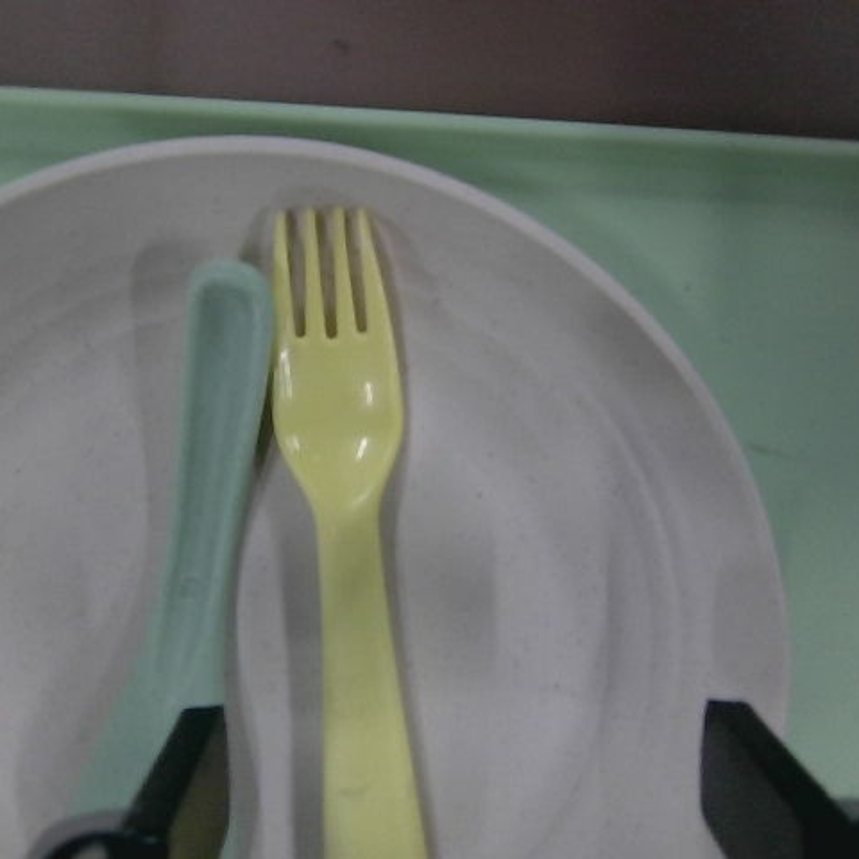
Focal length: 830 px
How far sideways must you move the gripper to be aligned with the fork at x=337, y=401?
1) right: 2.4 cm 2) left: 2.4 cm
2
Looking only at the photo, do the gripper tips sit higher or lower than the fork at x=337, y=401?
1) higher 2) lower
2
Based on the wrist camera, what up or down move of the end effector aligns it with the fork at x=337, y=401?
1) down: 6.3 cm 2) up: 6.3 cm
2
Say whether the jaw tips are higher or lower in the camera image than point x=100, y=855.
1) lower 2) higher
2
